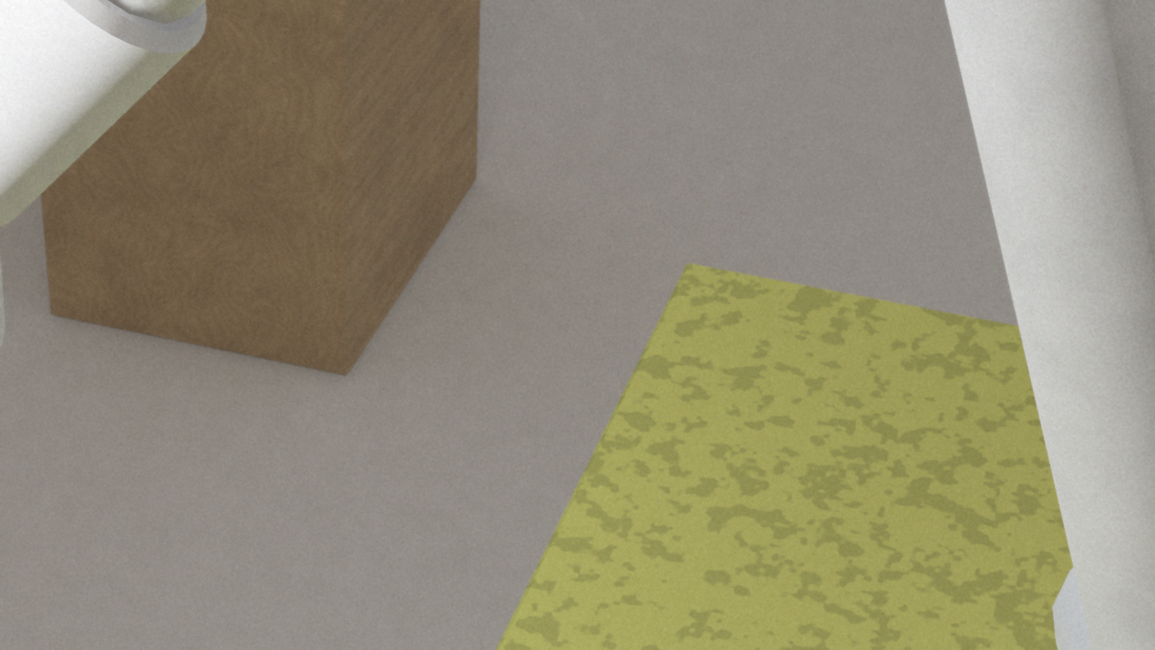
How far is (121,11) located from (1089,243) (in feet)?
0.695

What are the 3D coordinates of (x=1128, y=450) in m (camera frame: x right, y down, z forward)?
(0.125, 0.029, 0.598)

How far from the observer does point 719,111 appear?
308.0cm

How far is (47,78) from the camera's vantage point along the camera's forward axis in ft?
1.661

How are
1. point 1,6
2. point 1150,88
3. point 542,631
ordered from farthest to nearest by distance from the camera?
point 542,631 → point 1150,88 → point 1,6

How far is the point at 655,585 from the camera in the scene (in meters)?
1.002

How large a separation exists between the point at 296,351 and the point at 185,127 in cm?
25.6

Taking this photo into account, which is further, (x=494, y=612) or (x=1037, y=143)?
(x=494, y=612)

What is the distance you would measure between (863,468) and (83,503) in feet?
4.799

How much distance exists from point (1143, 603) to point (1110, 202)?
0.377ft

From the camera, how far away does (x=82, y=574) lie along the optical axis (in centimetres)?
232.7

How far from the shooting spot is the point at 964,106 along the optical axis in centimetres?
311.4

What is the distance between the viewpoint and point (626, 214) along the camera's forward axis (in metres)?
2.878

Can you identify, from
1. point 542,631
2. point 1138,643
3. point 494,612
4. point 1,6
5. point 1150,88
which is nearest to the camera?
point 1,6

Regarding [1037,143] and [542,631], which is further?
[542,631]

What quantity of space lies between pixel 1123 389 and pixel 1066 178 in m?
0.058

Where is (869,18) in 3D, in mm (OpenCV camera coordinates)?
(367, -385, 3297)

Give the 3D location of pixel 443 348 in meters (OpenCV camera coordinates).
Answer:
(-0.135, 0.023, 2.647)

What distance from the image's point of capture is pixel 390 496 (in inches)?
96.02

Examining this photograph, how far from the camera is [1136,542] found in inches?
24.16

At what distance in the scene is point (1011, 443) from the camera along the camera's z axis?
108.9 centimetres

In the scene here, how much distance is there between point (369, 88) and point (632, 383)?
4.635ft
